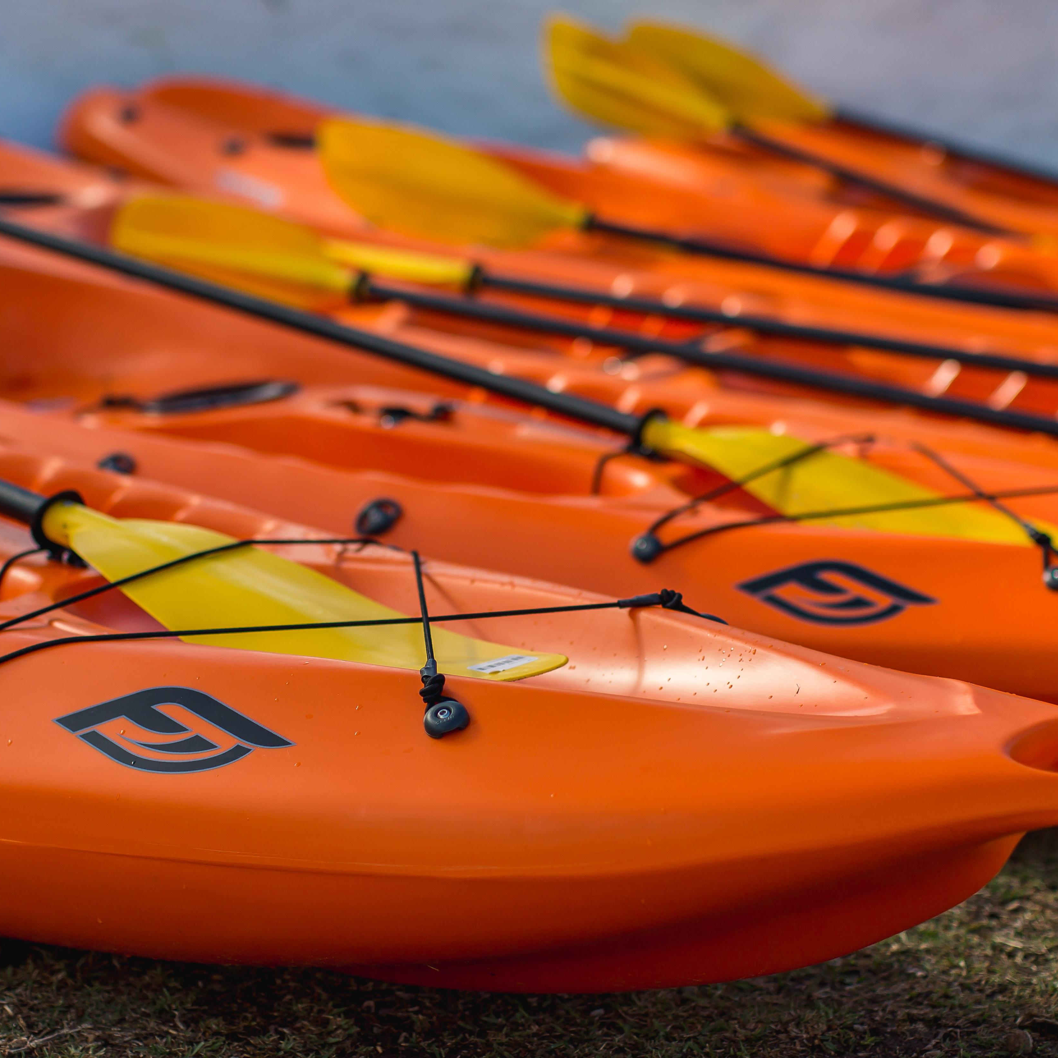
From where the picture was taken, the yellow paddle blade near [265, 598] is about 179.7 cm away.
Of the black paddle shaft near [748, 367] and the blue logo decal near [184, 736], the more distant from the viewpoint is the black paddle shaft.
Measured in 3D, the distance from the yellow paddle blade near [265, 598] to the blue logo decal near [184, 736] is 17.3 cm.
